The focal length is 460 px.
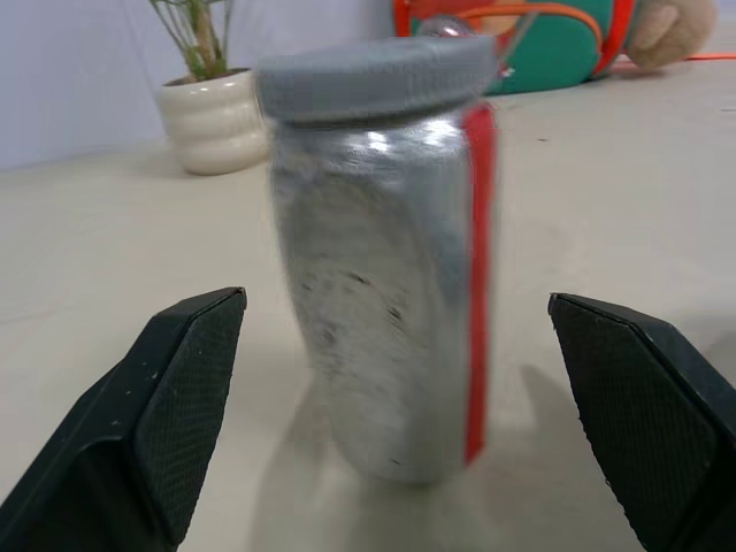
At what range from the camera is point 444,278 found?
0.09m

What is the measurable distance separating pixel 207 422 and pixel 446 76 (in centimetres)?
7.2

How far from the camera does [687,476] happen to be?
0.199 ft

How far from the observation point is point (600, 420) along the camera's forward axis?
0.08 meters

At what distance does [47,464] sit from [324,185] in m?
0.06

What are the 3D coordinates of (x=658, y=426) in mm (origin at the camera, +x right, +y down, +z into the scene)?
(42, 22, 65)

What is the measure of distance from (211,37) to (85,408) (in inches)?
16.62

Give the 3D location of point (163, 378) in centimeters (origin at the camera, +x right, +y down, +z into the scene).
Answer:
(-2.9, 1.4, 6.4)

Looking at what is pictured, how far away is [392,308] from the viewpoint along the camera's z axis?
0.290 ft

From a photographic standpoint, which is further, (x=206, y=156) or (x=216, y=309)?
(x=206, y=156)

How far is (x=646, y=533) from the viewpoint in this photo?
0.07 meters

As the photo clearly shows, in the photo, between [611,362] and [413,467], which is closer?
[611,362]

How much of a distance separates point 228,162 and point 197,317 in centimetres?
38.7

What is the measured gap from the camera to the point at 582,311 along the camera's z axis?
0.293 ft

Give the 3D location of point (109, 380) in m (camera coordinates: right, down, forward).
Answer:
(-0.037, 0.015, 0.064)

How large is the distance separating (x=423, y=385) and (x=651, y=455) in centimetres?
4.3

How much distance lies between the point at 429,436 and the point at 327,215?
0.191 ft

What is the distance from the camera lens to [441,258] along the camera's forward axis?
85 millimetres

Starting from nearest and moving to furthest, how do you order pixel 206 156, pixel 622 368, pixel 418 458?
pixel 622 368, pixel 418 458, pixel 206 156

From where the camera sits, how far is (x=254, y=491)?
0.12 meters

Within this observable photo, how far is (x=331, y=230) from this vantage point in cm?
8.3

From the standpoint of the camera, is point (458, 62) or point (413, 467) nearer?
point (458, 62)

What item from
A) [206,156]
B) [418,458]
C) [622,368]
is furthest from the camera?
[206,156]
